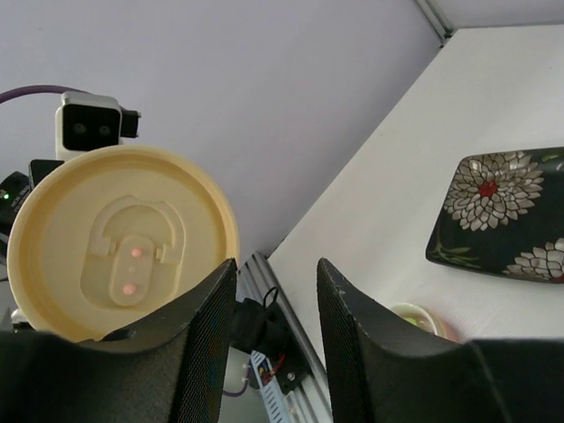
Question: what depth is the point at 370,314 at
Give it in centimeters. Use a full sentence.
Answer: The z-distance from the camera to the point at 370,314 is 8.8 centimetres.

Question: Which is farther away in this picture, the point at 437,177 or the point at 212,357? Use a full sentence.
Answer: Looking at the point at 437,177 and the point at 212,357, the one further back is the point at 437,177.

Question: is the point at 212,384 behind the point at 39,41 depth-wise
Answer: nope

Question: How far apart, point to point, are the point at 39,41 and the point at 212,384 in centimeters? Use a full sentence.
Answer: The distance of the point at 39,41 from the point at 212,384 is about 77.0 centimetres.

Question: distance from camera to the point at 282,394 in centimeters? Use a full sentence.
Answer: The distance between the lens and the point at 282,394 is 62.9 centimetres.

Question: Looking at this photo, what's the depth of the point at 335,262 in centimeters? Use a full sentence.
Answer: Seen from the camera, the point at 335,262 lies at a depth of 71.3 centimetres.

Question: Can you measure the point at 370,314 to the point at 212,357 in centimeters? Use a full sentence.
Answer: The vector from the point at 370,314 to the point at 212,357 has a length of 4.2 centimetres.

